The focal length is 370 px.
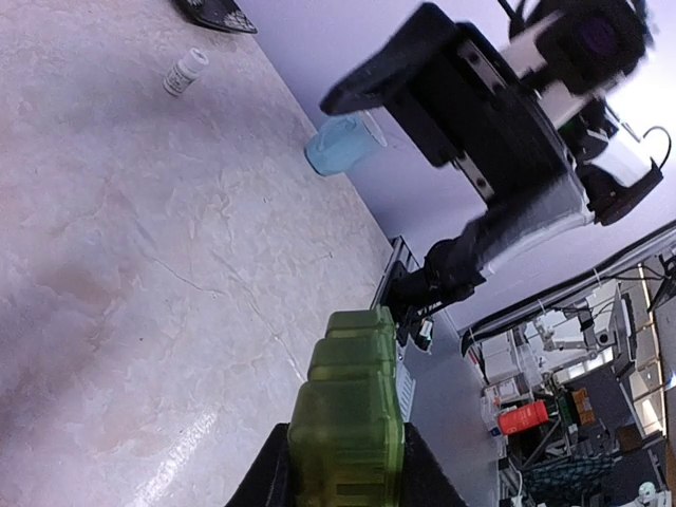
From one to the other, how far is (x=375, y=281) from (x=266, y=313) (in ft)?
0.88

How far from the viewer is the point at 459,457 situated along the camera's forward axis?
0.53 metres

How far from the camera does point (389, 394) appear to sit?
8.1 centimetres

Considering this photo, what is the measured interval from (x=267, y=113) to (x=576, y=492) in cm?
314.4

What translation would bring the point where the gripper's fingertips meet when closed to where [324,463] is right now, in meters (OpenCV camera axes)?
(-0.004, -0.008, -0.026)

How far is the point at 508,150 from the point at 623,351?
73.9 centimetres

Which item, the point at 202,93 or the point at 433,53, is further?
the point at 202,93

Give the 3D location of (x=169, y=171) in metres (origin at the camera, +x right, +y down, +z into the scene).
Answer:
(-0.152, -0.074, 0.306)

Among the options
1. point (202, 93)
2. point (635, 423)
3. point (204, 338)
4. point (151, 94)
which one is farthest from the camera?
point (635, 423)

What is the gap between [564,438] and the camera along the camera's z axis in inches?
112.43

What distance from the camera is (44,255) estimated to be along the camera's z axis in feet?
0.58

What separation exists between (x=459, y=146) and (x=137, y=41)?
1.231 feet

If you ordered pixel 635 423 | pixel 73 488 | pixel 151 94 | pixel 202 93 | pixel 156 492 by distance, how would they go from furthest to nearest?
1. pixel 635 423
2. pixel 202 93
3. pixel 151 94
4. pixel 156 492
5. pixel 73 488

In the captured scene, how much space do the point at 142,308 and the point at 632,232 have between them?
87.9 cm

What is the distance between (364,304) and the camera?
51.1cm

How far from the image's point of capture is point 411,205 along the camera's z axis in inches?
30.11

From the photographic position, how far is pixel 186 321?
25.5 cm

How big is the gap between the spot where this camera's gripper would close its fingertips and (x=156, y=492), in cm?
15.9

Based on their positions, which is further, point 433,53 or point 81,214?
point 81,214

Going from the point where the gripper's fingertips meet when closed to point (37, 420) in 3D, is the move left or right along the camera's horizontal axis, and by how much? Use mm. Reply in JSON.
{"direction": "left", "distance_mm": 156}

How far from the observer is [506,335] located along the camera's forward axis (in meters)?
0.91

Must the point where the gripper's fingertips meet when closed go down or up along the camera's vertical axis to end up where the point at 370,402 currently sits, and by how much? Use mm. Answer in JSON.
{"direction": "up", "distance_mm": 18}

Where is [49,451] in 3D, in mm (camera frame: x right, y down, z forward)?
(-148, 101, 131)

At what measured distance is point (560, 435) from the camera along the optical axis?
2943 millimetres

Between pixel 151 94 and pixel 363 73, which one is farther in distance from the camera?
pixel 151 94

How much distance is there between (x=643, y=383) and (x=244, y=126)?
5.72 m

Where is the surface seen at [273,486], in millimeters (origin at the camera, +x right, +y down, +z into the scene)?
(-13, 46, 64)
